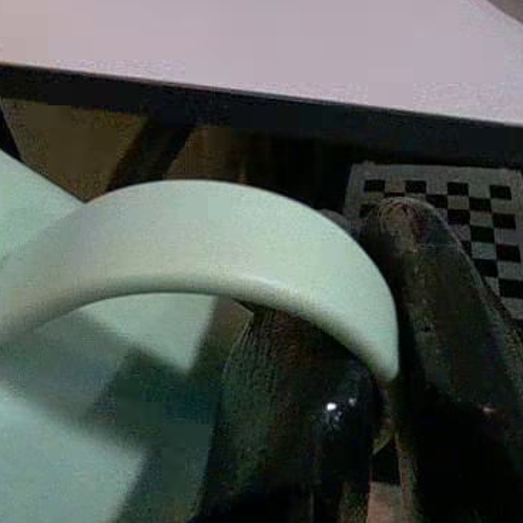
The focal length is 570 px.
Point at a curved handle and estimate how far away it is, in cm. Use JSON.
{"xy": [241, 242], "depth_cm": 6.1}
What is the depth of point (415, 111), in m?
0.199
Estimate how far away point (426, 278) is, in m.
0.069
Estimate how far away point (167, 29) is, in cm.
23.5
